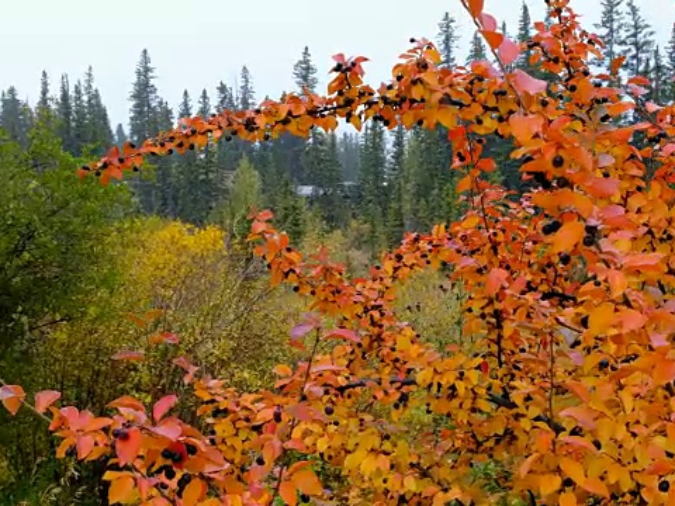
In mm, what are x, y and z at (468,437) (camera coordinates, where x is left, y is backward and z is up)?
(-515, -2555, -724)

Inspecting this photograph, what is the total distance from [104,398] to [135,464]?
6489 mm

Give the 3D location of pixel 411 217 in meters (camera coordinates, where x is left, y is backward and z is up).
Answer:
(-3.95, -35.02, 1.91)

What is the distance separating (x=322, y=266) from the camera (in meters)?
2.60

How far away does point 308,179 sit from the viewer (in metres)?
50.2

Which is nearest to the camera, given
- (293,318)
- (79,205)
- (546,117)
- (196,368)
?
(546,117)

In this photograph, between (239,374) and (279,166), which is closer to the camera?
(239,374)

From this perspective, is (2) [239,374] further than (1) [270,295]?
No

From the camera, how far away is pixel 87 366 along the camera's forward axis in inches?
288

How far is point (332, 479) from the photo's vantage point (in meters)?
5.69

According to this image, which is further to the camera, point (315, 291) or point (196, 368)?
point (315, 291)

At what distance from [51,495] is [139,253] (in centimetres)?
456

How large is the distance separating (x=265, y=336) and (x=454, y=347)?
5731 millimetres

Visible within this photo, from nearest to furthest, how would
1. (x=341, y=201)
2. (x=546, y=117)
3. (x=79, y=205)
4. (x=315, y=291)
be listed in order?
(x=546, y=117) < (x=315, y=291) < (x=79, y=205) < (x=341, y=201)

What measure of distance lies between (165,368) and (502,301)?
5061 millimetres

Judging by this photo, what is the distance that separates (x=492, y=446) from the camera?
95.5 inches

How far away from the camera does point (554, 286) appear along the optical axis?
263cm

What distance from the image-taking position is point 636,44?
121 ft

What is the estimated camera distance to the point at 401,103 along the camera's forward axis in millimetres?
1868

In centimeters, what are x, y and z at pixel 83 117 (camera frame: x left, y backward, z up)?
(1733, -4621, 929)

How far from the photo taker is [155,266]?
31.2 feet

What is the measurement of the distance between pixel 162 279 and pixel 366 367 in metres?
6.42

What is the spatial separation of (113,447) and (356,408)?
152 centimetres
